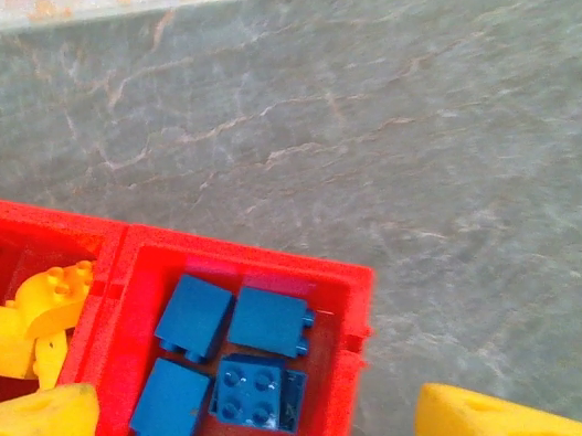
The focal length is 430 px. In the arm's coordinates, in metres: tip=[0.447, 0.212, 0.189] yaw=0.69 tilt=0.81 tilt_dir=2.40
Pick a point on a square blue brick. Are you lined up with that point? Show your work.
Square blue brick: at (257, 394)
Spot straight below the gripper: (296, 400)
Gap right in the picture: about -0.018 m
Gap up in the picture: about 0.003 m
Picture right, in the arm's axes = (cos(yaw), sin(yaw)) = (cos(0.69), sin(0.69)) = (0.771, 0.637)
Picture up, in the arm's axes = (-sin(yaw), cos(yaw)) = (-0.637, 0.771)
Move = gap right * picture right + gap up * picture up = -0.018 * (0.771, 0.637) + 0.003 * (-0.637, 0.771) = (-0.016, -0.009) m
Goal = tip + move = (0.447, 0.212) + (-0.016, -0.009) = (0.431, 0.203) m
Distance to move = sqrt((-0.016)^2 + (-0.009)^2) = 0.018 m
Lined up (within 0.02 m)? 0.018 < 0.02, so yes
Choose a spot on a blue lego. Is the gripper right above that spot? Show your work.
Blue lego: at (191, 323)
Spot straight below the gripper: (296, 400)
Gap right in the picture: about -0.056 m
Gap up in the picture: about 0.040 m
Picture right, in the arm's axes = (cos(yaw), sin(yaw)) = (cos(0.69), sin(0.69)) = (0.771, 0.637)
Picture up, in the arm's axes = (-sin(yaw), cos(yaw)) = (-0.637, 0.771)
Move = gap right * picture right + gap up * picture up = -0.056 * (0.771, 0.637) + 0.040 * (-0.637, 0.771) = (-0.069, -0.005) m
Goal = tip + move = (0.447, 0.212) + (-0.069, -0.005) = (0.378, 0.207) m
Distance to move = sqrt((-0.069)^2 + (-0.005)^2) = 0.069 m
Lined up (within 0.02 m)? 0.069 >= 0.02, so no
